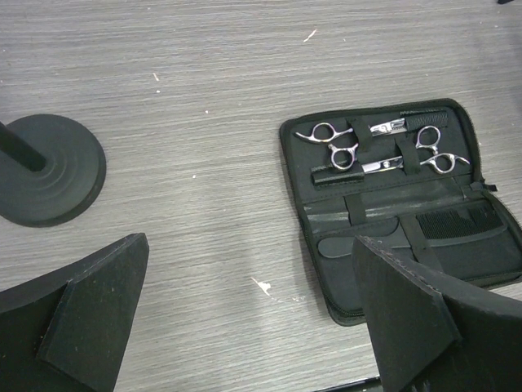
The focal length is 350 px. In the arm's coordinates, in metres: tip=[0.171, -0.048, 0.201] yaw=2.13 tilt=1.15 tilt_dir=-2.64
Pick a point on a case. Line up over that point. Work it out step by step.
Case: pixel (436, 216)
Spot straight below the gripper: (225, 272)
Error right in the image ≈ 0.216 m
Error up in the image ≈ 0.056 m
Image right, in the arm's axes = (cos(yaw), sin(yaw)) = (cos(2.13), sin(2.13)) = (-0.531, 0.848)
Image up, in the arm's axes = (-sin(yaw), cos(yaw)) = (-0.848, -0.531)
Move = error right × image right + error up × image up = 0.216 × (-0.531, 0.848) + 0.056 × (-0.848, -0.531) = (-0.162, 0.153) m
Target = tip + move = (0.171, -0.048) + (-0.162, 0.153) = (0.009, 0.105) m
Length of the move = √((-0.162)² + 0.153²) = 0.223 m
Lined up already (within 0.02 m)? 0.223 ≥ 0.02, so no
